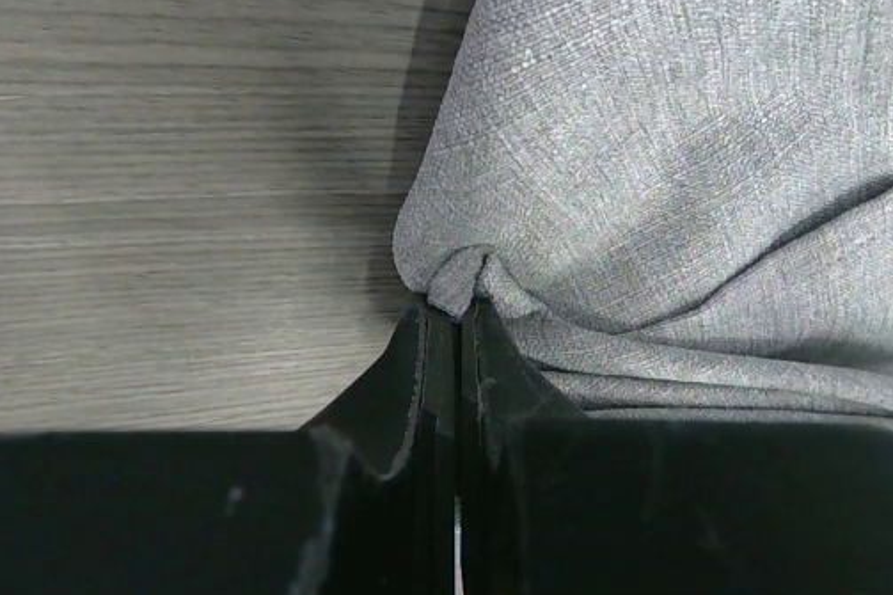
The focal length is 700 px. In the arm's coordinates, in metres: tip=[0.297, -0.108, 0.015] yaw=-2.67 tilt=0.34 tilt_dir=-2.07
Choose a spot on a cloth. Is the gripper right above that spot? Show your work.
Cloth: at (730, 164)
Spot straight below the gripper: (450, 296)
Error right in the image ≈ 0.062 m
Error up in the image ≈ 0.025 m
Image right, in the arm's axes = (cos(yaw), sin(yaw)) = (cos(-2.67), sin(-2.67)) = (-0.891, -0.454)
Image up, in the arm's axes = (-sin(yaw), cos(yaw)) = (0.454, -0.891)
Move = error right × image right + error up × image up = 0.062 × (-0.891, -0.454) + 0.025 × (0.454, -0.891) = (-0.044, -0.050) m
Target = tip + move = (0.297, -0.108) + (-0.044, -0.050) = (0.253, -0.158) m
Length of the move = √((-0.044)² + (-0.050)²) = 0.067 m
Lined up (within 0.02 m)? 0.067 ≥ 0.02, so no
